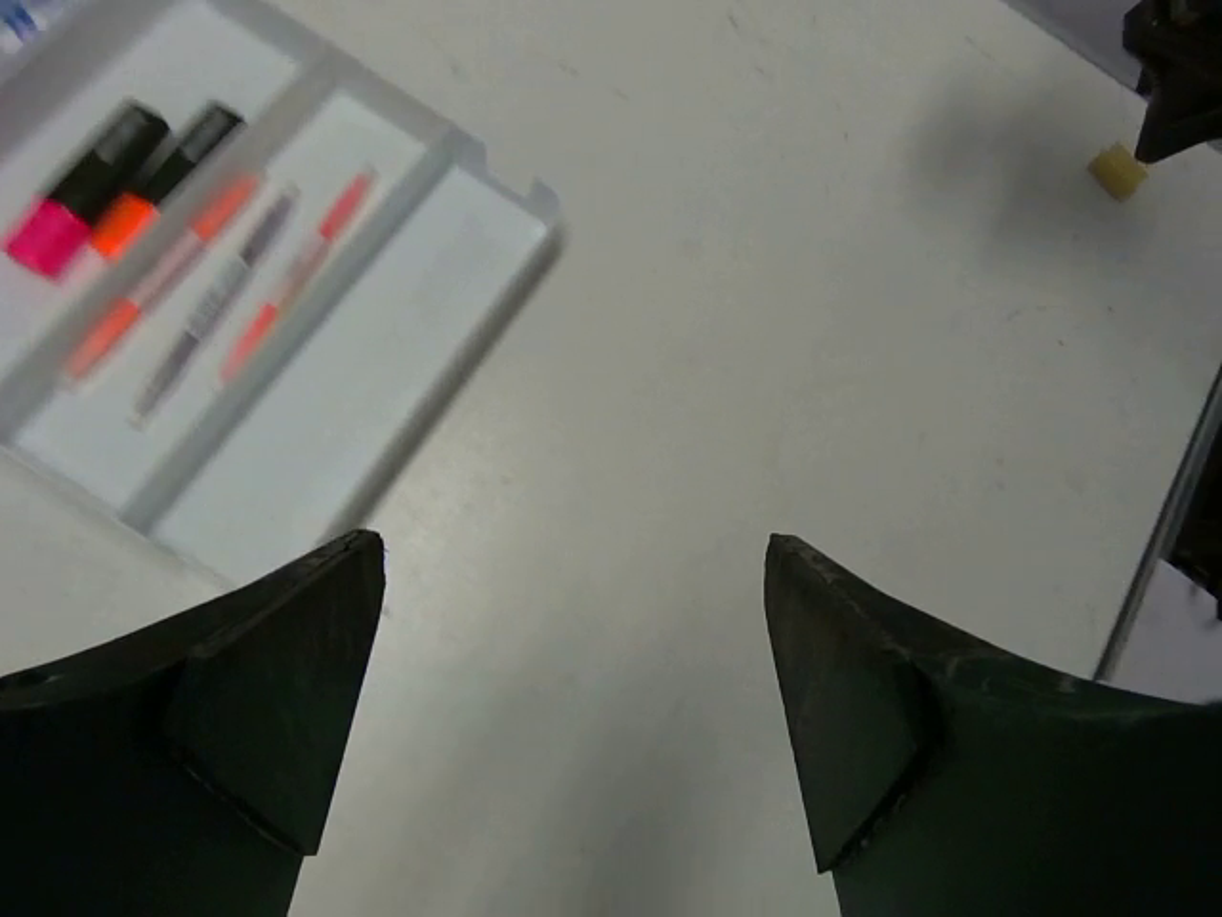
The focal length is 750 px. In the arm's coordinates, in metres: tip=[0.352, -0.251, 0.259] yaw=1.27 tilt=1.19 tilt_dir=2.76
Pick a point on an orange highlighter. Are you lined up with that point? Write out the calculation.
Orange highlighter: pixel (337, 220)
Where the gripper would land if lowered straight down: (500, 636)
Offset right in the picture ≈ -0.100 m
Offset up in the picture ≈ 0.220 m
Picture right, in the arm's axes = (cos(yaw), sin(yaw)) = (cos(1.27), sin(1.27)) = (0.296, 0.955)
Picture up, in the arm's axes = (-sin(yaw), cos(yaw)) = (-0.955, 0.296)
Move = offset right × picture right + offset up × picture up = -0.100 × (0.296, 0.955) + 0.220 × (-0.955, 0.296) = (-0.240, -0.030) m
New position = tip + move = (0.352, -0.251) + (-0.240, -0.030) = (0.112, -0.281) m
Distance to move = √((-0.240)² + (-0.030)²) = 0.242 m
Lined up (within 0.02 m)? 0.242 ≥ 0.02, so no
